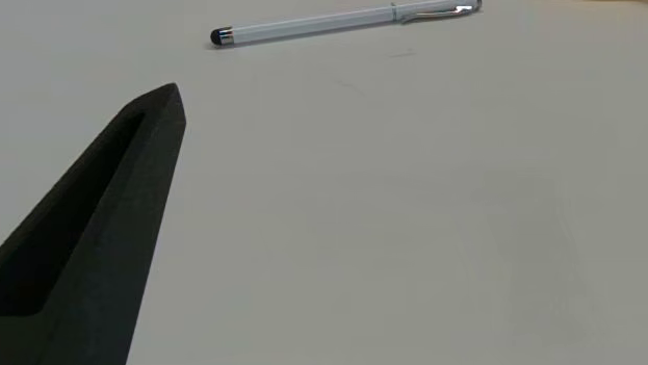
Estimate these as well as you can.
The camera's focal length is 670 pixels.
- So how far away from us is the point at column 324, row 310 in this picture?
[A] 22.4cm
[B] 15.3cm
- A
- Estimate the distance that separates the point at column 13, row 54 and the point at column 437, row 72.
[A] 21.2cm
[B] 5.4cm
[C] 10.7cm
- A
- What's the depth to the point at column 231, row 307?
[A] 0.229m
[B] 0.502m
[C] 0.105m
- A
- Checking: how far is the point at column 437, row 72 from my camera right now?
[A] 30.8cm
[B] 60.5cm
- A
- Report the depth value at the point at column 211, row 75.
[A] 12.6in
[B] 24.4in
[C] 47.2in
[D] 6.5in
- A
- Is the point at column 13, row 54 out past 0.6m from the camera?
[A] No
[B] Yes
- A
